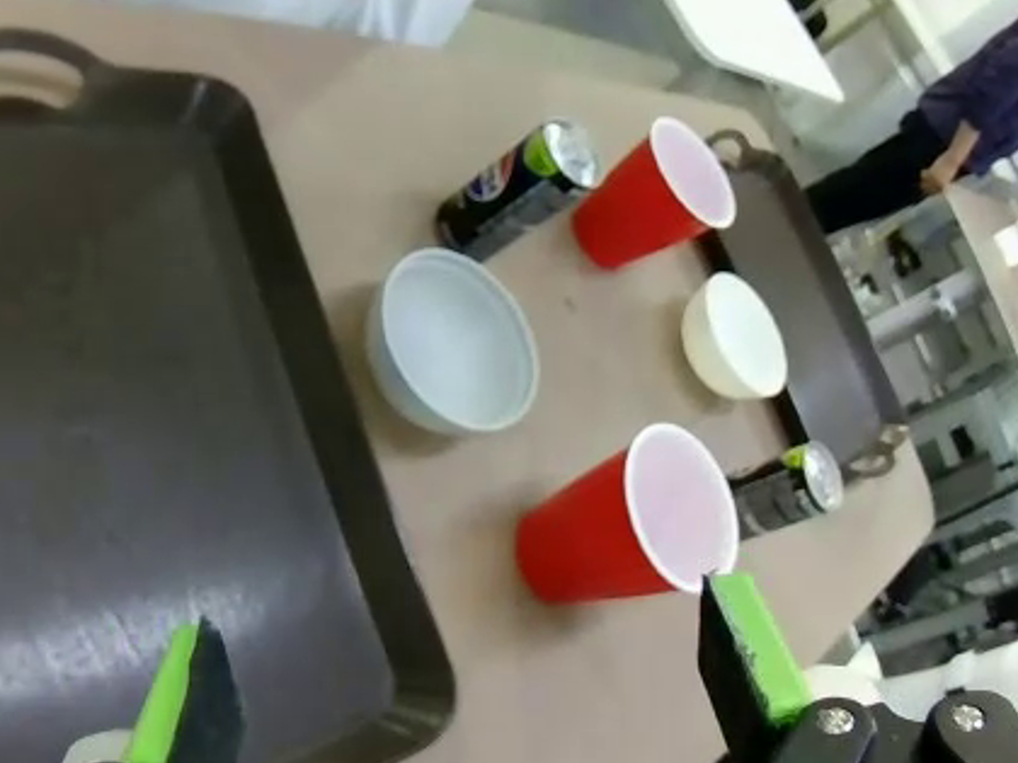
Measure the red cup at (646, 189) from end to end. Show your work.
True span ~ 12.8 cm
Edge pixels: (573, 217), (718, 162)
Apparent span = sqrt((718 - 573)**2 + (217 - 162)**2) = 155 px
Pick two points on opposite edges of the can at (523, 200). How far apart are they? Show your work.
True span ~ 4.8 cm
Edge pixels: (494, 163), (541, 222)
Apparent span = sqrt((541 - 494)**2 + (222 - 163)**2) = 75 px
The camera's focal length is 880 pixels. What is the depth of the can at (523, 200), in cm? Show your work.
Depth = focal length * true span / apparent span = 880 * 4.8 / 75 = 56.3 cm
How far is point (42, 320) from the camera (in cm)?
39.3
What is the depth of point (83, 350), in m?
0.40
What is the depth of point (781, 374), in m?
0.73
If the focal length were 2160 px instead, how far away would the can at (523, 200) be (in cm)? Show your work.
Depth = focal length * true span / apparent span = 2160 * 4.8 / 75 = 138.2 cm
